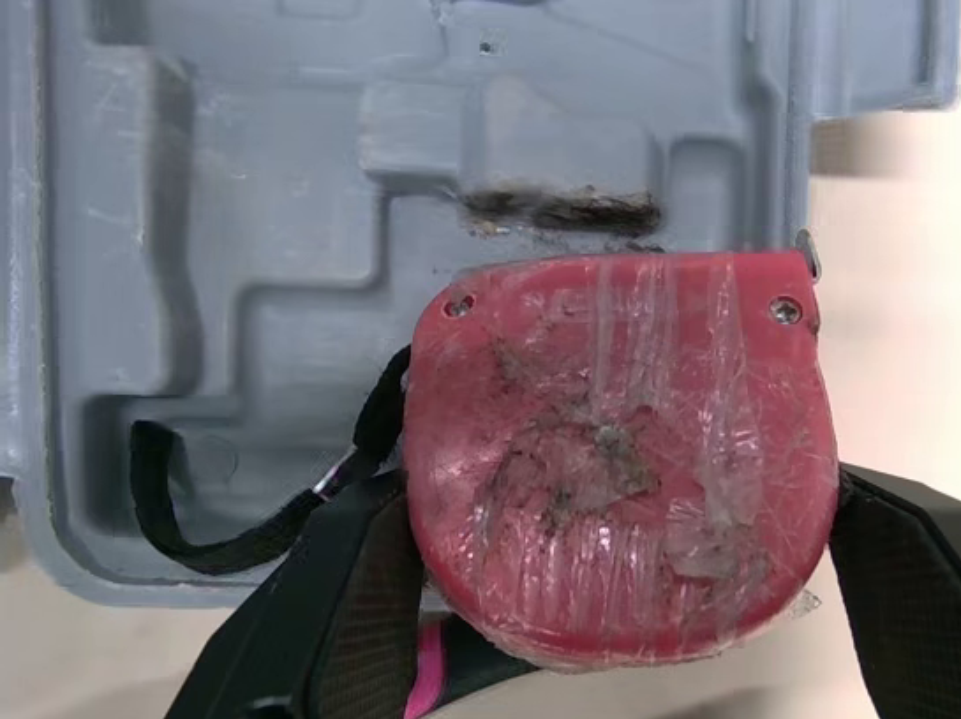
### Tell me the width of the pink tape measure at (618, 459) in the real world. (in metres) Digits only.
0.054

